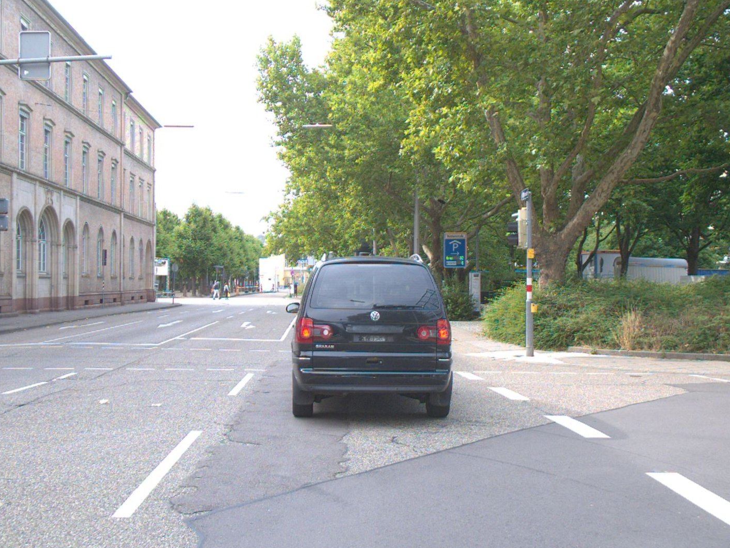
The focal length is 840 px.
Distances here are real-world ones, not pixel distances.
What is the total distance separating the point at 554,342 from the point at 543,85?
5740 mm

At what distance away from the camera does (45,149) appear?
39.4m

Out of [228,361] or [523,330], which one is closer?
[228,361]

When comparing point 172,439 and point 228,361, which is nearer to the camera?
point 172,439

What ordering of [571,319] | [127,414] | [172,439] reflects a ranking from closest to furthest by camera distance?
[172,439] < [127,414] < [571,319]

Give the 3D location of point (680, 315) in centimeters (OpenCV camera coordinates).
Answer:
(699, 87, 1884)

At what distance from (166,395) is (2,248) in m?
25.6

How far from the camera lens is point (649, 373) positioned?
15228mm

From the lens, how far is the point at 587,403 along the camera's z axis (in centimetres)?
1065

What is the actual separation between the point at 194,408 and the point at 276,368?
5252 mm

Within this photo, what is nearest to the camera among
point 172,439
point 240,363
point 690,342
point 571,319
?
point 172,439

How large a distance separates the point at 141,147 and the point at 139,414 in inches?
2206

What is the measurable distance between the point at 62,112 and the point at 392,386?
1483 inches

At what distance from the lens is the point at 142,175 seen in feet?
203

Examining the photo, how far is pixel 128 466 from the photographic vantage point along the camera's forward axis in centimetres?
685

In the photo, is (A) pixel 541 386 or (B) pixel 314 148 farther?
(B) pixel 314 148

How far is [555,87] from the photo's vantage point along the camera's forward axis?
63.8 feet

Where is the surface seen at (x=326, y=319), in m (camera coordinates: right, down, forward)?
(-0.38, 0.43, 8.36)

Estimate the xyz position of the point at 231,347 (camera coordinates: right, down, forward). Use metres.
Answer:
(-3.30, 1.73, 20.62)

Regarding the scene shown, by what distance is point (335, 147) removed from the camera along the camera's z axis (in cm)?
3924

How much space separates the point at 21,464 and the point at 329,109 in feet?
115

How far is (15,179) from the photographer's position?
34758mm

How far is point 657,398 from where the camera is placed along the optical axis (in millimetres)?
11554
